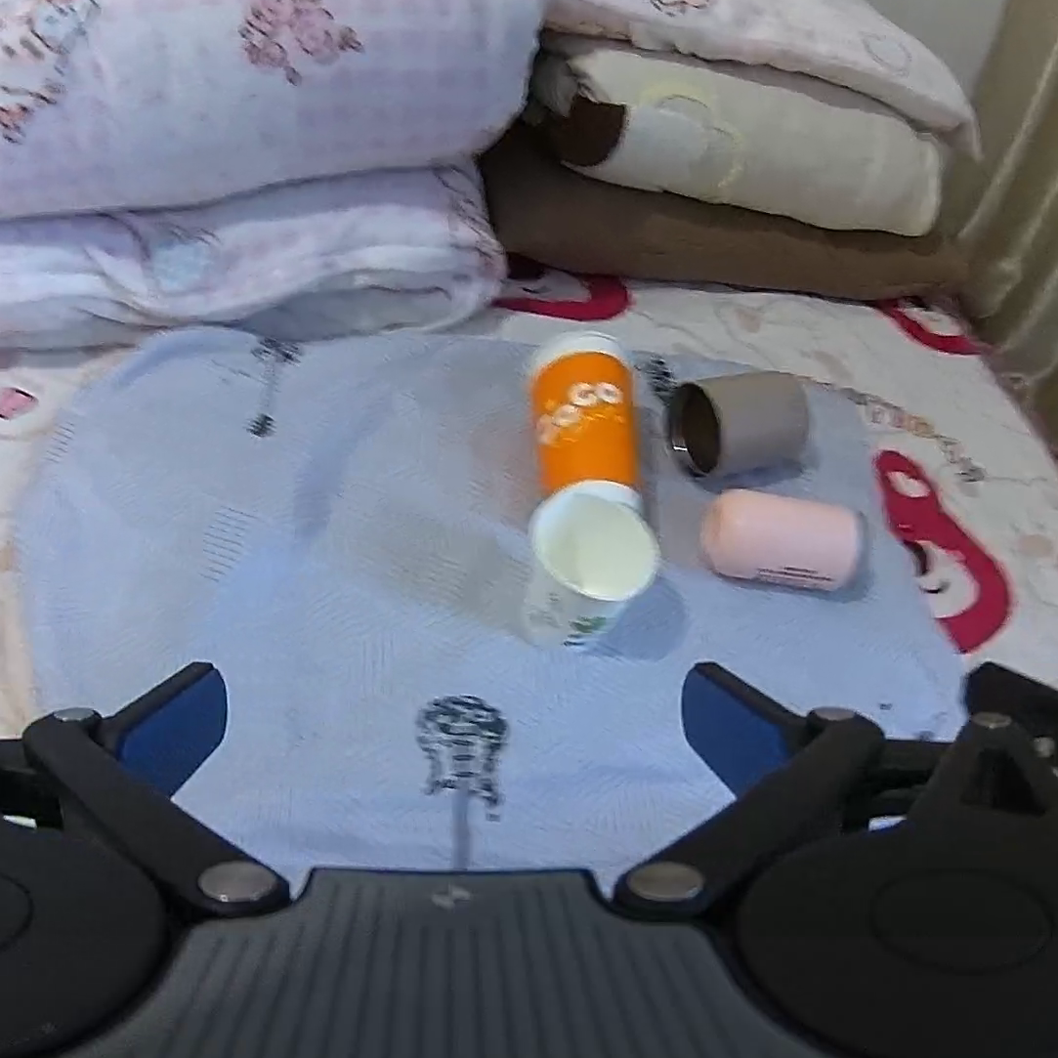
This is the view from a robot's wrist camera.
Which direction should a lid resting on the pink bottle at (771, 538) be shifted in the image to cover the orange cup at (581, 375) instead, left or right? left
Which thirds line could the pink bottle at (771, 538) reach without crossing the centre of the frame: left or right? right
